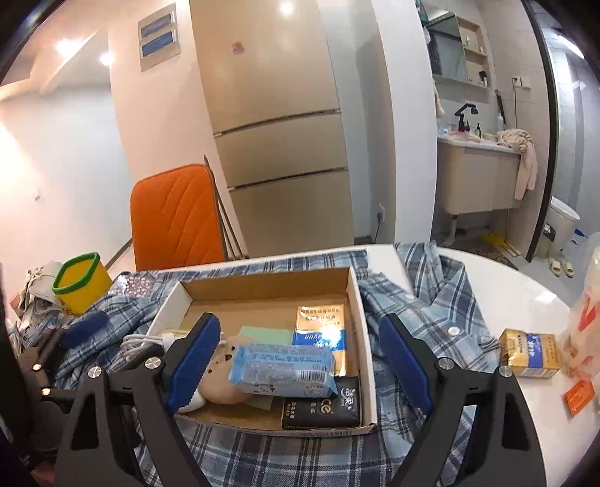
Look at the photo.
Question: Find the depth of the cardboard box at (359, 312).
Answer: 21.3 centimetres

Question: Between the spot at pixel (303, 82) and the spot at pixel (491, 296), which is at greater depth?
Answer: The spot at pixel (303, 82)

Question: Need depth of the spot at pixel (200, 284) from the camera.
Answer: 29.9 centimetres

Question: Along the viewing direction, how far away is the spot at pixel (443, 312)?
Answer: 21.5 centimetres

Question: how far is the spot at pixel (200, 284) from the cardboard box at (359, 312) in real life
Answer: 21.5 centimetres

Question: How far is the spot at pixel (155, 121) from where the picture was taken?
Answer: 113.5 centimetres

Question: What's the depth to the spot at pixel (440, 175)?
Answer: 107.5 centimetres

Question: Where along the depth axis is the spot at pixel (378, 139), counting from the camera?
Answer: 109.9 centimetres

